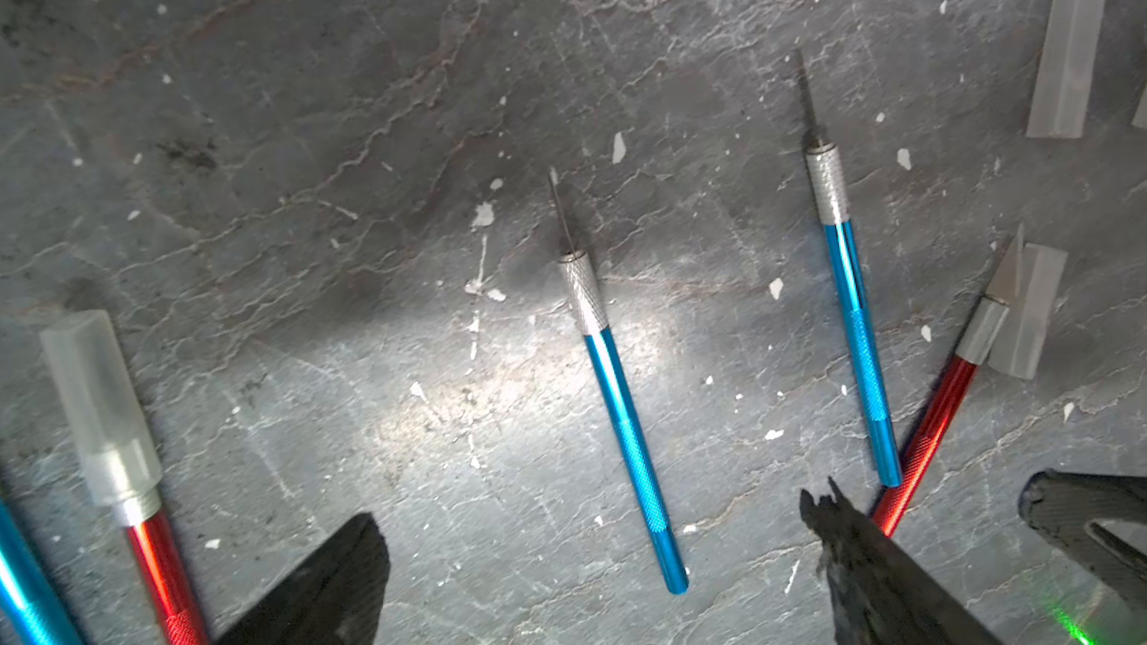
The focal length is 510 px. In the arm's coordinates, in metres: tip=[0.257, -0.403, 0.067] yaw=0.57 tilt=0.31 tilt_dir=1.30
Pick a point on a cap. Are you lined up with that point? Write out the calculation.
Cap: at (83, 351)
Where the gripper would land: (564, 402)
Error right in the image ≈ -0.103 m
Error up in the image ≈ 0.029 m
Image right, in the arm's axes = (cos(yaw), sin(yaw)) = (cos(0.57), sin(0.57)) = (0.842, 0.540)
Image up, in the arm's axes = (-sin(yaw), cos(yaw)) = (-0.540, 0.842)
Move = error right × image right + error up × image up = -0.103 × (0.842, 0.540) + 0.029 × (-0.540, 0.842) = (-0.102, -0.031) m
Goal = tip + move = (0.257, -0.403) + (-0.102, -0.031) = (0.155, -0.434) m
Distance to move = √((-0.102)² + (-0.031)²) = 0.107 m
Lined up (within 0.02 m)? 0.107 ≥ 0.02, so no
